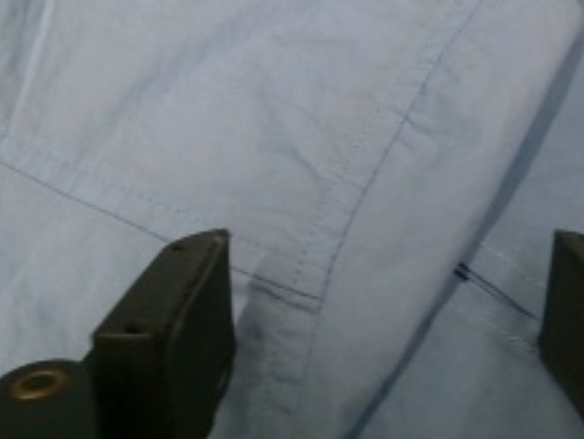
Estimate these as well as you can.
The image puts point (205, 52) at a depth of 15 cm.
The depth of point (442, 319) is 10 cm.
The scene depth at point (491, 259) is 10 cm.
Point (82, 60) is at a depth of 16 cm.
